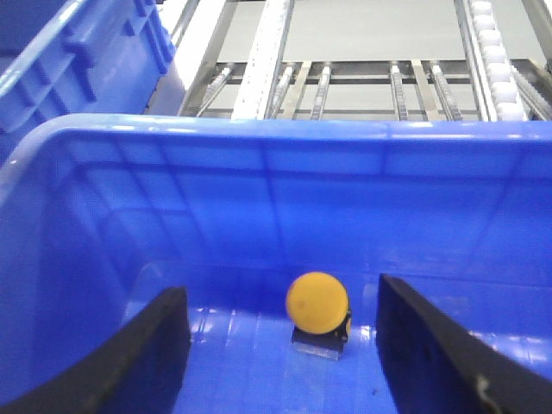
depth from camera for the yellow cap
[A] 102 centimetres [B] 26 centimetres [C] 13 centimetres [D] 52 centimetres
B
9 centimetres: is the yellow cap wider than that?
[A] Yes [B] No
B
